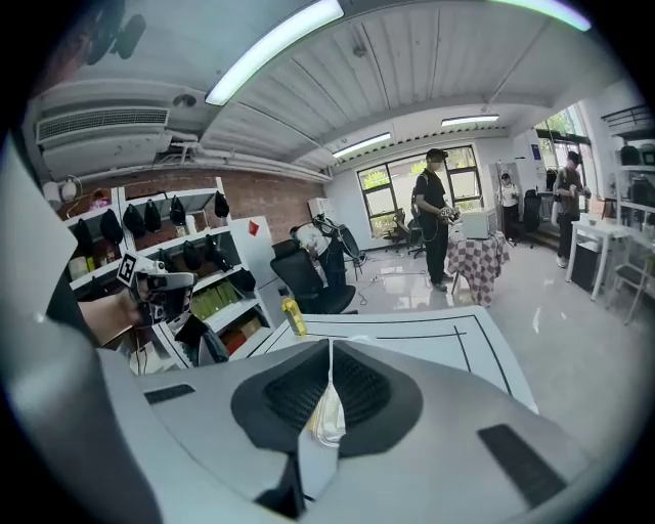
Please report the distance between the lens and pixel 436,261. [feet]
Approximately 6.1 ft.
Tell me which of pixel 251,234 and pixel 449,335 sits nearer to the lens.
Pixel 449,335.
Which is the far one, pixel 268,204 or pixel 277,311?
Pixel 268,204.
Range to pixel 259,183? [feet]
Approximately 8.8 ft.
How far does pixel 438,220 lie from the point of view of this shot? [feet]
Approximately 5.4 ft.
What is the direct line distance between pixel 438,220 and pixel 449,335? [feet]
Approximately 5.8 ft.
